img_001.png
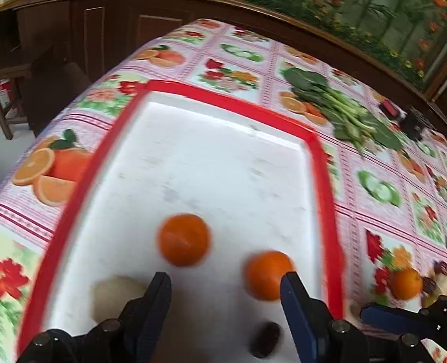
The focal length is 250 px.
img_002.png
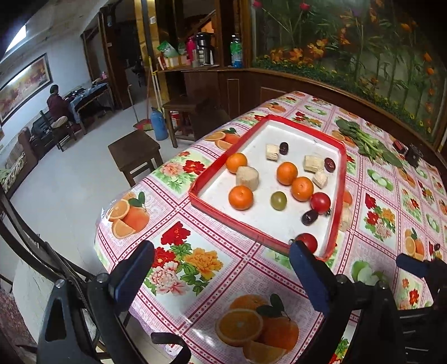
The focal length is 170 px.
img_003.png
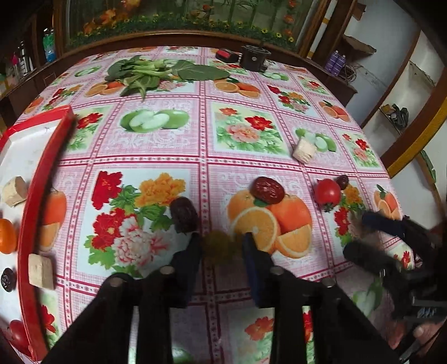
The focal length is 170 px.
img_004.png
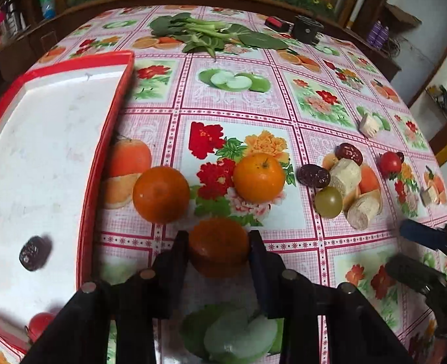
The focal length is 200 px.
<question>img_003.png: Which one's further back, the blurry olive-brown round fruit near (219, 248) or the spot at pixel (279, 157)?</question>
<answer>The spot at pixel (279, 157)</answer>
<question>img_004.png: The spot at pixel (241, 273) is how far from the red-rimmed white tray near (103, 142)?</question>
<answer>Roughly 5.1 in</answer>
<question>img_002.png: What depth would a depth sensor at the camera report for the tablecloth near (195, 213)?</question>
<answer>Roughly 9.5 in</answer>
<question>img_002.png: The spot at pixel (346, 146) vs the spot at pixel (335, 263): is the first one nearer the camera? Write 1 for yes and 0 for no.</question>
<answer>0</answer>
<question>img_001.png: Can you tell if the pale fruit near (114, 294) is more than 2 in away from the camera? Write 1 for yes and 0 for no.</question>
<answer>1</answer>
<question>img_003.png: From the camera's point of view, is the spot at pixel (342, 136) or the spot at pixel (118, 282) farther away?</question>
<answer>The spot at pixel (342, 136)</answer>
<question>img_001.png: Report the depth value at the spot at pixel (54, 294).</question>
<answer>Roughly 4.8 in</answer>
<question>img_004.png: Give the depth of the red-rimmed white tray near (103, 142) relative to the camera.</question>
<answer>Roughly 4.7 in</answer>
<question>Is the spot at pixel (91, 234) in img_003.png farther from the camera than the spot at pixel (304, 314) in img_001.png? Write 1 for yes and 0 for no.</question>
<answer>1</answer>
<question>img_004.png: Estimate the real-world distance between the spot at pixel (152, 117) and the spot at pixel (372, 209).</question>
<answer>Roughly 8.4 in</answer>
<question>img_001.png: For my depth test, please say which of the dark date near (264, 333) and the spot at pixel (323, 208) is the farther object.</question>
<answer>The spot at pixel (323, 208)</answer>
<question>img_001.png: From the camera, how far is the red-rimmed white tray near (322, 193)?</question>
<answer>Roughly 8.9 in</answer>
